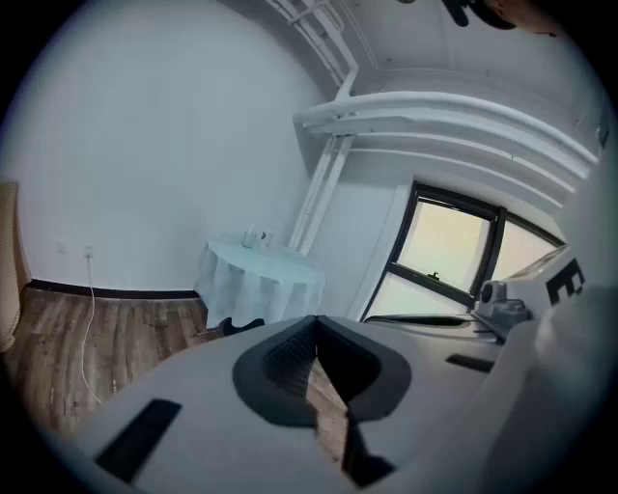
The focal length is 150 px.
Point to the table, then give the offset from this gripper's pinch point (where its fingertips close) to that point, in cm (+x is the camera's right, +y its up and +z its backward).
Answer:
(258, 281), offset (-23.2, -9.5, -48.4)

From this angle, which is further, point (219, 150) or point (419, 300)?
point (419, 300)

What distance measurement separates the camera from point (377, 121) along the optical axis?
890 mm

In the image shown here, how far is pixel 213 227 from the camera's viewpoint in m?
1.106

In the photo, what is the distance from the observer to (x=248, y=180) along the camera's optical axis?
1188 millimetres

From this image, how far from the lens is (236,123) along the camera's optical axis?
0.894 meters

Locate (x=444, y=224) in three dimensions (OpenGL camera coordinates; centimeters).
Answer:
(127.4, 21.4, -109.1)

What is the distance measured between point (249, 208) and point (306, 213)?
1.789 ft

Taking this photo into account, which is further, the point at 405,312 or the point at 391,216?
the point at 405,312

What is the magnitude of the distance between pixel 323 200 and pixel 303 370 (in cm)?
129.0

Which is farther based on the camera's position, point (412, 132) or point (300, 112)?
point (300, 112)

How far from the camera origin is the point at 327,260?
1378 millimetres

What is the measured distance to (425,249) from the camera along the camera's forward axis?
1.188m

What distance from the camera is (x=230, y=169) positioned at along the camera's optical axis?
1.033 meters

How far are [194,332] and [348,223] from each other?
156.1cm

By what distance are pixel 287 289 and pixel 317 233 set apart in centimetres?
89.4

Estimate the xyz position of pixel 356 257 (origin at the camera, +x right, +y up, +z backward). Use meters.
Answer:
(0.402, -0.092, -1.239)

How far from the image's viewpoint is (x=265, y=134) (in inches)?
43.50
